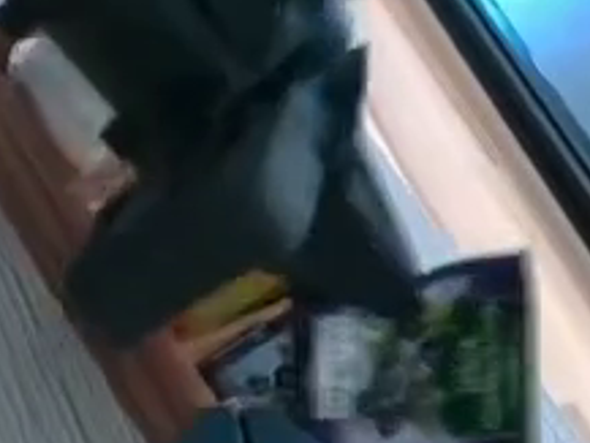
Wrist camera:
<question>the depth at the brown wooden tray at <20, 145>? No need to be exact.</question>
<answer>Its depth is about 36 cm.</answer>
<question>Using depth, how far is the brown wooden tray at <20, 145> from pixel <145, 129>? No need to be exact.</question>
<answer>My estimate is 16 cm.</answer>
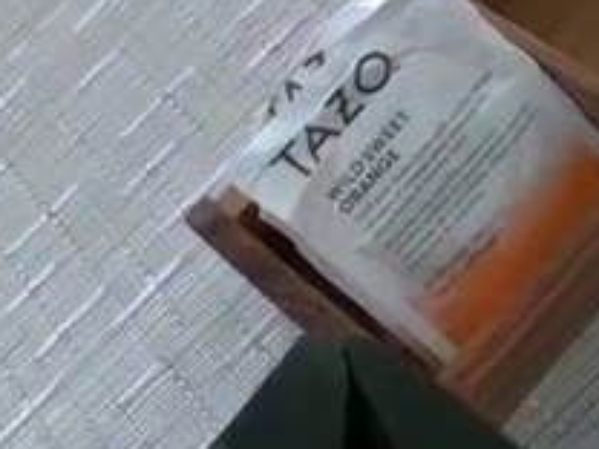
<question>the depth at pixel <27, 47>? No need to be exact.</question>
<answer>Its depth is about 33 cm.</answer>
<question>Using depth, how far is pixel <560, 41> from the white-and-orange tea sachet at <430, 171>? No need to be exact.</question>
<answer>My estimate is 8 cm.</answer>
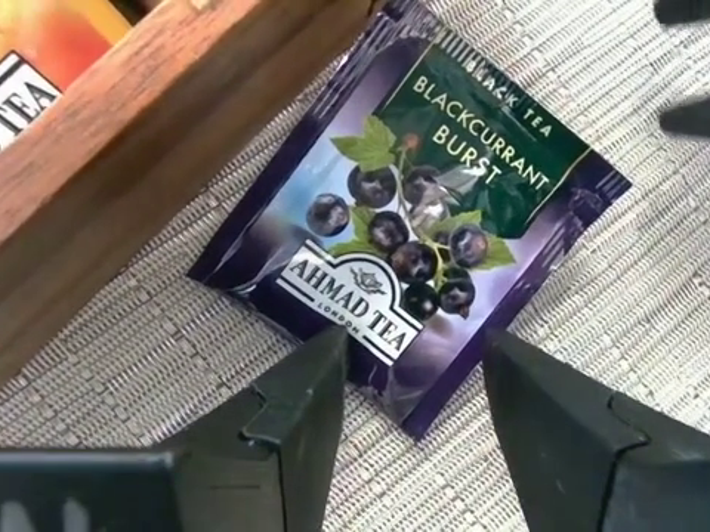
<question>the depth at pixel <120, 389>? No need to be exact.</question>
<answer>Its depth is about 12 cm.</answer>
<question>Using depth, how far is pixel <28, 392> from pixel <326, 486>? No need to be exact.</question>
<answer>My estimate is 8 cm.</answer>
